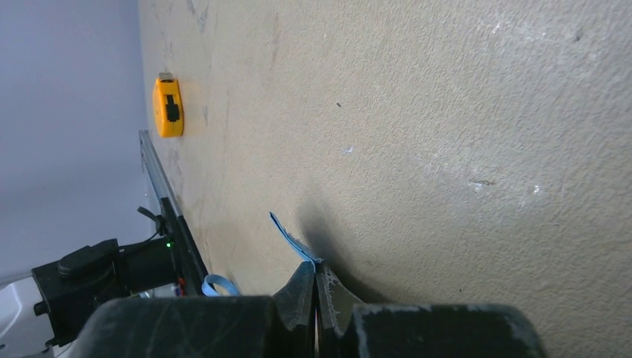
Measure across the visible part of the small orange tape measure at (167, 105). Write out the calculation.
True size ~ 6.6 cm
Edges: (164, 72), (171, 136)
Size in the image = sqrt((171 - 164)**2 + (136 - 72)**2) = 64 px
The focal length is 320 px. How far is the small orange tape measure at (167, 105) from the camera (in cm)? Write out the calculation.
Distance from the camera = focal length * true size / size in the image = 320 * 6.6 / 64 = 33.0 cm
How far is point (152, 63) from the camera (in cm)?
45.4
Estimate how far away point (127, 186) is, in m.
0.655
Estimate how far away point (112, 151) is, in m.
0.600
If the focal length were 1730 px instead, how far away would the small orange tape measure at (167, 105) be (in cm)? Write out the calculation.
Distance from the camera = focal length * true size / size in the image = 1730 * 6.6 / 64 = 178.4 cm
